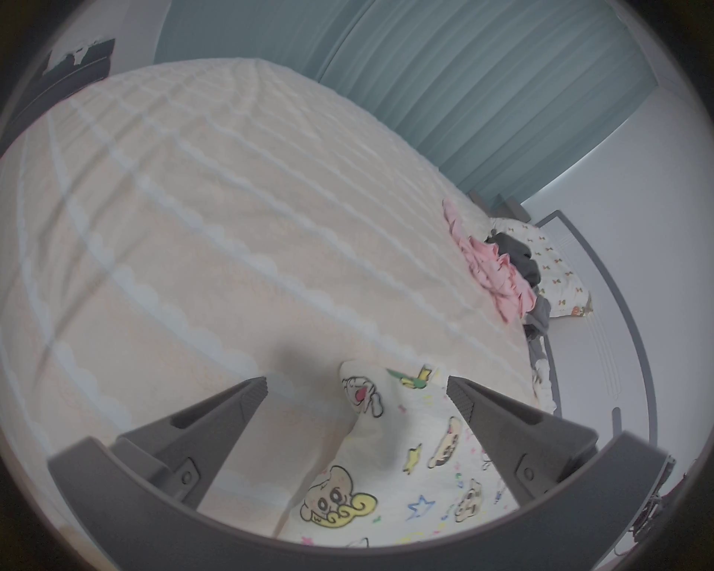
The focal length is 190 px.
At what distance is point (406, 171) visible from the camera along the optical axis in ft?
1.72

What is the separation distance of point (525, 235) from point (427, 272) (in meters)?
1.02

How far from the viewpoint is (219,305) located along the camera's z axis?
0.410 feet

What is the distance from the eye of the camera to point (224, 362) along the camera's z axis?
0.11 m

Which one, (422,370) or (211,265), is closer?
(211,265)

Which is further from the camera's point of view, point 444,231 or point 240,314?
point 444,231

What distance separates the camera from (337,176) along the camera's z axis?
0.29m

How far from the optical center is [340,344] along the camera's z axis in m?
0.17

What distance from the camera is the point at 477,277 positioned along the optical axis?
423 mm

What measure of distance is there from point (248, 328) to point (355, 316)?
9.8cm

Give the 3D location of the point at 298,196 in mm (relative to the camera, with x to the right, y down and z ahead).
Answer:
(-72, -111, 221)

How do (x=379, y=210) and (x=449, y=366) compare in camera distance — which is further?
(x=379, y=210)

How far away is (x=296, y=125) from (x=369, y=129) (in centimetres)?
41.3

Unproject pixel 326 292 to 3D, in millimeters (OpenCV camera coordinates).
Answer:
(-28, 6, 182)

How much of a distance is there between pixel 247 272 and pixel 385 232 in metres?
0.21

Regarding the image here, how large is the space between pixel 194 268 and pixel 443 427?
0.23 metres

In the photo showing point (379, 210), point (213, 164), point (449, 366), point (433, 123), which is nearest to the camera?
point (213, 164)

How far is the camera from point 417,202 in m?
0.44

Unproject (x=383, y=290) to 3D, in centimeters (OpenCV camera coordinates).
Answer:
(3.2, 0.5, 22.5)

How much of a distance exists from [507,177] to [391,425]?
1.79m

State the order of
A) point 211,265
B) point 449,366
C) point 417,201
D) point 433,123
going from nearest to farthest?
point 211,265
point 449,366
point 417,201
point 433,123

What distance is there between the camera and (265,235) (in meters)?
0.17

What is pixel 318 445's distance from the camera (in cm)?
11.7
